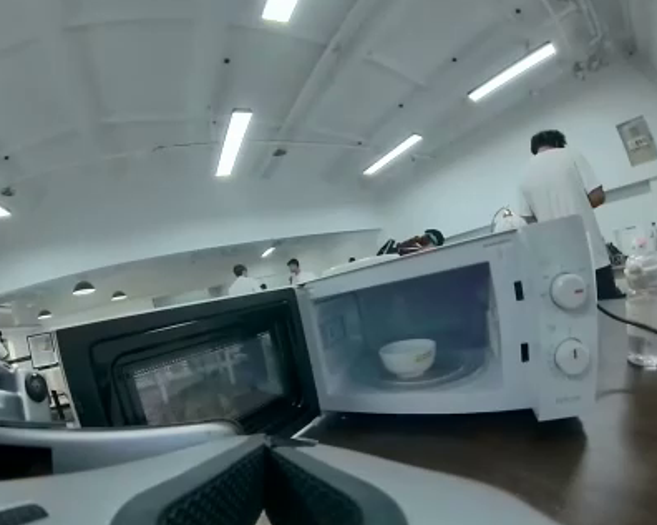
### So how far away from us is the spot at pixel (145, 321) in this picture?
21cm

### distance from camera to the spot at pixel (198, 374)?
26cm

### Does the gap between the lens and the spot at pixel (294, 314) exceed 20cm?
yes

### Of the two, the spot at pixel (199, 152) and the spot at pixel (264, 271), which is closest to the camera?
the spot at pixel (199, 152)

### Work out how far the spot at pixel (45, 253) is from the camera's viewpoint.
228cm

